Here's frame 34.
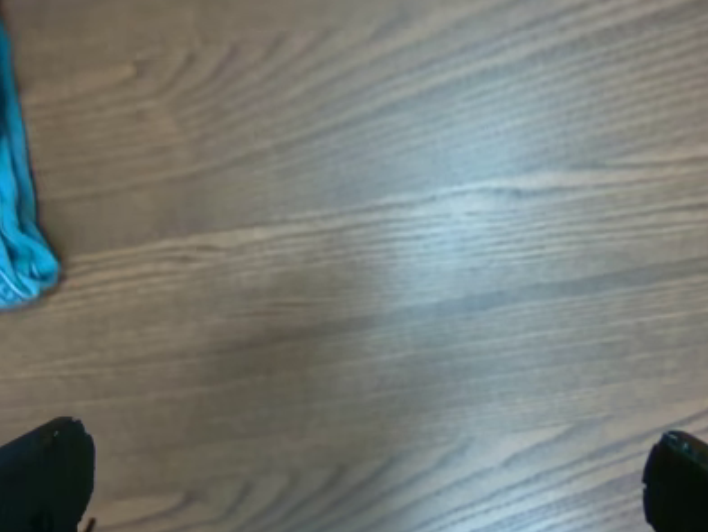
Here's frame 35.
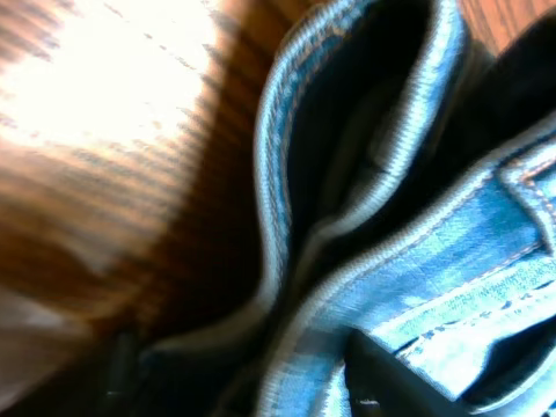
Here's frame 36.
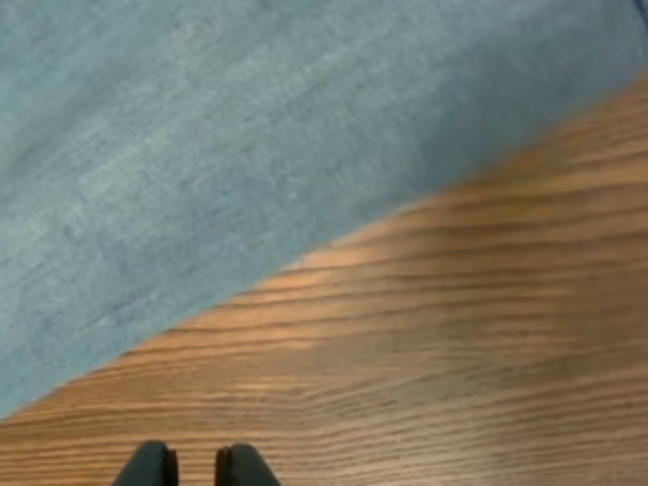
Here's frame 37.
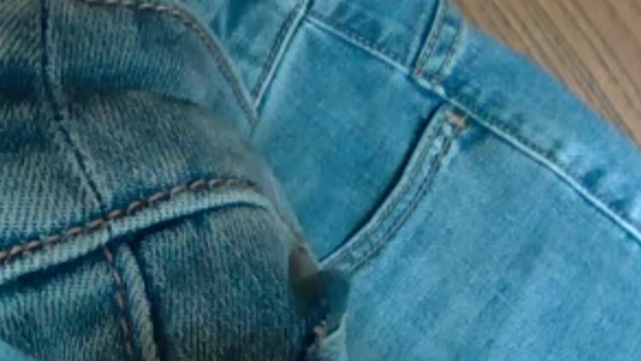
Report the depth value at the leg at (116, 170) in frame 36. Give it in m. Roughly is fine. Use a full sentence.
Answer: Seen from the camera, the leg at (116, 170) in frame 36 lies at a depth of 0.29 m.
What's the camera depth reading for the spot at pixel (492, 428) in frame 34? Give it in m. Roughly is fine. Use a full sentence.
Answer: From the lens, the spot at pixel (492, 428) in frame 34 is about 0.38 m away.
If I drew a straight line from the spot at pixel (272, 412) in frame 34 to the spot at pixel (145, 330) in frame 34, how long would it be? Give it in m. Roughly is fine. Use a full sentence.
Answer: From the spot at pixel (272, 412) in frame 34 to the spot at pixel (145, 330) in frame 34 it is 0.10 m.
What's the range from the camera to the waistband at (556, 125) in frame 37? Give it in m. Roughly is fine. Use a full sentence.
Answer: Looking through the camera, the waistband at (556, 125) in frame 37 is about 0.26 m away.
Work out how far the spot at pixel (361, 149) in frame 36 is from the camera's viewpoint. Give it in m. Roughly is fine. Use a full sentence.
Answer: Seen from the camera, the spot at pixel (361, 149) in frame 36 lies at a depth of 0.27 m.
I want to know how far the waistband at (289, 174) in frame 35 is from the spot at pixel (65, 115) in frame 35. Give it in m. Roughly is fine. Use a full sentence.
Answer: The distance from the waistband at (289, 174) in frame 35 to the spot at pixel (65, 115) in frame 35 is 0.05 m.
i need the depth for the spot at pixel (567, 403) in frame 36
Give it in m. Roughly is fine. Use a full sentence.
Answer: Measured from the camera, the spot at pixel (567, 403) in frame 36 is 0.28 m away.
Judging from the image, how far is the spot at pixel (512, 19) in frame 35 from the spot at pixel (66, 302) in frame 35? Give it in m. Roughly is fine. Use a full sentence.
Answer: The actual distance between the spot at pixel (512, 19) in frame 35 and the spot at pixel (66, 302) in frame 35 is close to 0.16 m.
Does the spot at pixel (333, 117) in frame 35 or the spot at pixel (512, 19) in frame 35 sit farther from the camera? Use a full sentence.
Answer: Of the pair the spot at pixel (333, 117) in frame 35 and the spot at pixel (512, 19) in frame 35, the one farther out is the spot at pixel (512, 19) in frame 35.
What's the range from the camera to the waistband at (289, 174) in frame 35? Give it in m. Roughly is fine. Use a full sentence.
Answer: The waistband at (289, 174) in frame 35 lies at roughly 0.09 m from the camera.
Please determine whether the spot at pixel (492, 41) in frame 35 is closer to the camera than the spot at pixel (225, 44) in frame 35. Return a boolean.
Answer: false
